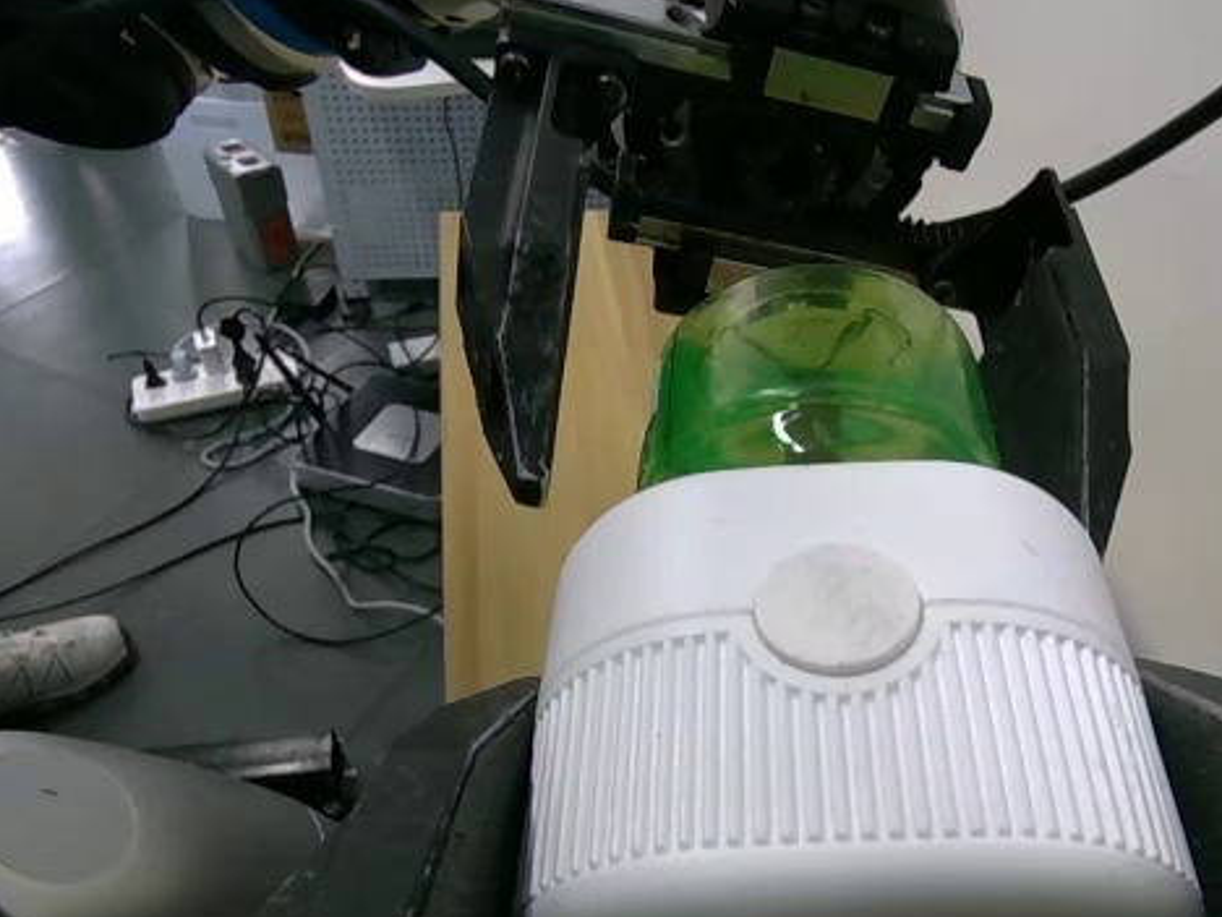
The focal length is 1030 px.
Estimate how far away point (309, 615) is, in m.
1.172
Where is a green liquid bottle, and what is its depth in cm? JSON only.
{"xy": [813, 364], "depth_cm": 11.1}
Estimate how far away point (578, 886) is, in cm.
6.8
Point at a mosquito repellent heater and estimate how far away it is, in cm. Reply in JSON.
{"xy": [860, 852], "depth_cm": 6.5}
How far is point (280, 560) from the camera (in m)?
1.220
